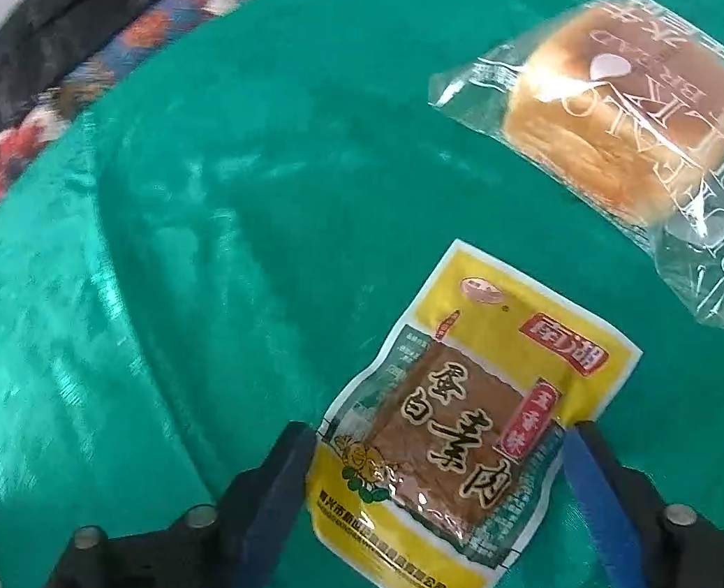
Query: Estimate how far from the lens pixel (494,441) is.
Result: Approximately 94 mm.
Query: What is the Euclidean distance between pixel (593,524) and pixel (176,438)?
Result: It's about 111 mm.
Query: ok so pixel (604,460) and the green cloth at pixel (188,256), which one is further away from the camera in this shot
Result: It would be the green cloth at pixel (188,256).
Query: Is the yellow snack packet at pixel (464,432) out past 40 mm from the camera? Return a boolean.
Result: True
